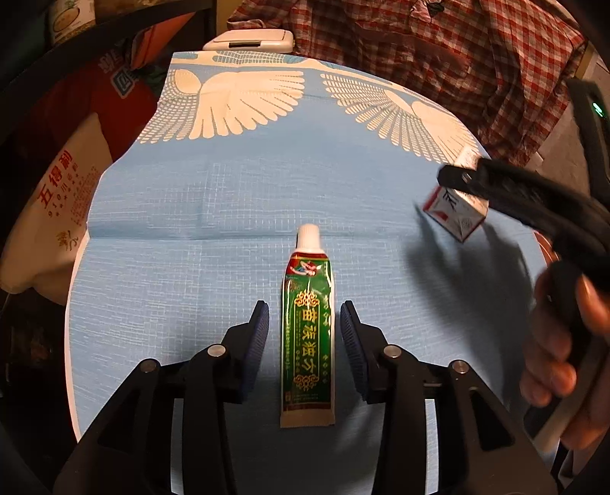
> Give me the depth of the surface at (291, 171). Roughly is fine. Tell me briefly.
It's 0.18m away.
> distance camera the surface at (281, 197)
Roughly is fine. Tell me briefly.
Looks like 0.16m.
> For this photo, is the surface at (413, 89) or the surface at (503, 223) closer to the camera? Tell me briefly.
The nearer one is the surface at (503, 223).
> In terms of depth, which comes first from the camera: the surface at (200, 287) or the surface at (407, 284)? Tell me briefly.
Looks like the surface at (200, 287).
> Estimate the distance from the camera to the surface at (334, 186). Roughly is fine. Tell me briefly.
Roughly 0.18m.
